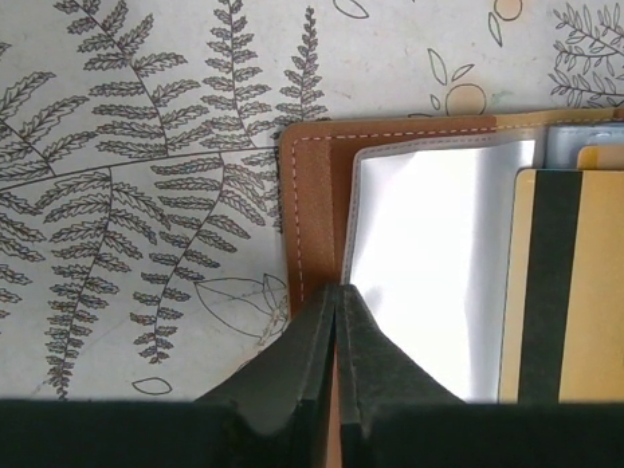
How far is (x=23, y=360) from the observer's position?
13.6 cm

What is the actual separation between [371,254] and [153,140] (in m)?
0.06

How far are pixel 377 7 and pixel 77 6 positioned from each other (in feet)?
0.23

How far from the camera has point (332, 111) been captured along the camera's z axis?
0.14 meters

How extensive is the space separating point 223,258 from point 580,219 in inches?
3.88

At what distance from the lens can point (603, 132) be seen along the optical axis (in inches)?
6.14

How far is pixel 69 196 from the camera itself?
0.432 ft

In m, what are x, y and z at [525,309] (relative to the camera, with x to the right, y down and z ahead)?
(0.063, 0.022, 0.167)

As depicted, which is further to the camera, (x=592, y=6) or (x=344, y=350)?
(x=592, y=6)

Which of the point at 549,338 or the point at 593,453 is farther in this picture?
the point at 549,338

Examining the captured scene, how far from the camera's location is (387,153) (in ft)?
0.48

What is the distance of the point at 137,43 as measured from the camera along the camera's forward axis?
0.424ft

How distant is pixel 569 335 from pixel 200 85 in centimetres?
12.5

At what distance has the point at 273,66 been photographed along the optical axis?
0.455 feet

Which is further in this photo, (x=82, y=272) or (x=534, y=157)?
(x=534, y=157)

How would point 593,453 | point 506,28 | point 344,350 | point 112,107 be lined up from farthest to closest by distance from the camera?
point 506,28
point 112,107
point 344,350
point 593,453

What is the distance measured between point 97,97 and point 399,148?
7.2 centimetres

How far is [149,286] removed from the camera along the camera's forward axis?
0.14m

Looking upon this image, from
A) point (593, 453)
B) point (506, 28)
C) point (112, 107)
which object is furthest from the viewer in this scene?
point (506, 28)

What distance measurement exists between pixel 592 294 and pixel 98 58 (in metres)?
0.14

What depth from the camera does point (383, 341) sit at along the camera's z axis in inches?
4.03

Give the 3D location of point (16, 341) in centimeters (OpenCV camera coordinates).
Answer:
(-6.7, 2.4, 13.5)

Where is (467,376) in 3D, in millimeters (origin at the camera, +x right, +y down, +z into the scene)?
(47, 43, 171)
